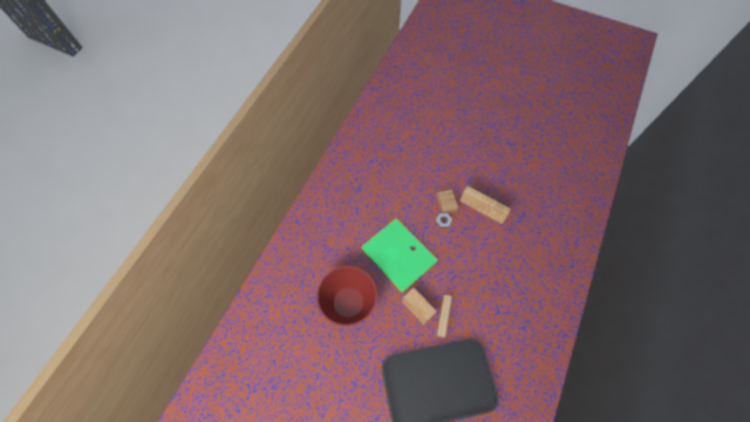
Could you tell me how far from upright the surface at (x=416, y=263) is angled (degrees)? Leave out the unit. 90
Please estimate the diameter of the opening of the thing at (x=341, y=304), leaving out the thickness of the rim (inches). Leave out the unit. 4.7
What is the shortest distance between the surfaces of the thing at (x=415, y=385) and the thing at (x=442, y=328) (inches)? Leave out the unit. 0.5
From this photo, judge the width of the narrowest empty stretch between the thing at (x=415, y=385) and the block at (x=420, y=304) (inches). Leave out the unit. 1.8
